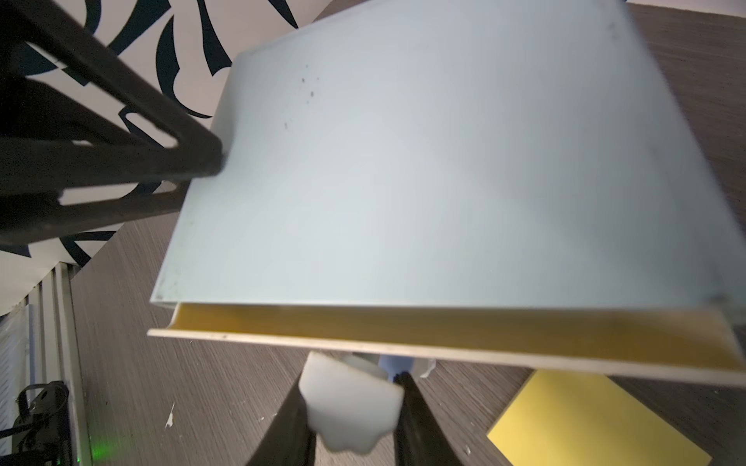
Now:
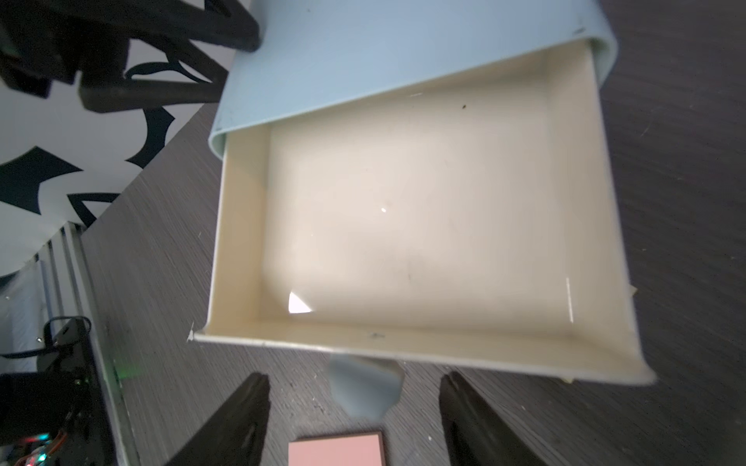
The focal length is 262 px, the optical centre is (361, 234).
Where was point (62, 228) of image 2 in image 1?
[53, 270]
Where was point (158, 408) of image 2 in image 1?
out of view
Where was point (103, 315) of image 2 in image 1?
[84, 379]
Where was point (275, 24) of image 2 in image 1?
[246, 135]
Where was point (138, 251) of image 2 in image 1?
[124, 307]
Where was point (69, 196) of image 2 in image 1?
[61, 238]
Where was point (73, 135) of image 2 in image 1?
hidden
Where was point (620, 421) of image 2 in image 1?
out of view
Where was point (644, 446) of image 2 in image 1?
out of view
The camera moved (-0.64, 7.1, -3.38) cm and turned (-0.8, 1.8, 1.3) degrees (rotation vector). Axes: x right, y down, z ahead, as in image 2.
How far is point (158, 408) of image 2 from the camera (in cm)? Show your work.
In image 1: out of view, so can't triangulate
Estimated depth ≈ 27.9 cm
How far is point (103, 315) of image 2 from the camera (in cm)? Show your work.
In image 1: (84, 379)
Lens distortion: small, but non-square pixels can throw off triangulation
Estimated depth ≈ 35.8 cm
